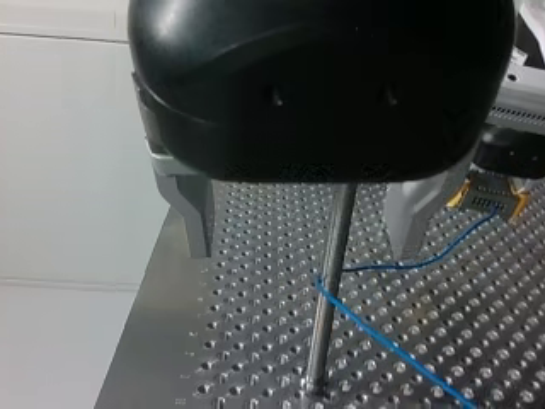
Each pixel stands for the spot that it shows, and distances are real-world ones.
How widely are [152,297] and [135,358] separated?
0.218 ft

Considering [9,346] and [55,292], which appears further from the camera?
[55,292]

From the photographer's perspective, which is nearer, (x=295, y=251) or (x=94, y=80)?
(x=295, y=251)

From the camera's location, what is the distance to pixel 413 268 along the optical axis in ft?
1.530

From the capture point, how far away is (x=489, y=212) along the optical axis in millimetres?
440

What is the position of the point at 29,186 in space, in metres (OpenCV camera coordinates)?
(-0.613, -0.045, 1.304)

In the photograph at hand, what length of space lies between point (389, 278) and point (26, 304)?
1.219 m

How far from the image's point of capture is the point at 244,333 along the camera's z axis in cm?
37.1

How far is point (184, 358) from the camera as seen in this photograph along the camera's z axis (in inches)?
13.55

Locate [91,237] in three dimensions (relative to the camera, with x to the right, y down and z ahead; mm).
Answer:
(-489, 90, 1387)

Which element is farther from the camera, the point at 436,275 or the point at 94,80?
the point at 94,80

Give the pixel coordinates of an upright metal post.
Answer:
(332, 287)

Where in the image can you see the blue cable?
(397,350)

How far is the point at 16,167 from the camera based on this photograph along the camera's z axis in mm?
1278

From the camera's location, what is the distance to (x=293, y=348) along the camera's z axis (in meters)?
0.364

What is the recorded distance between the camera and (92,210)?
1346mm

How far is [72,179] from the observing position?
4.263 ft

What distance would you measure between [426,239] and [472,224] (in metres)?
0.073

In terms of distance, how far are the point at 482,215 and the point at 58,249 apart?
3.829 ft
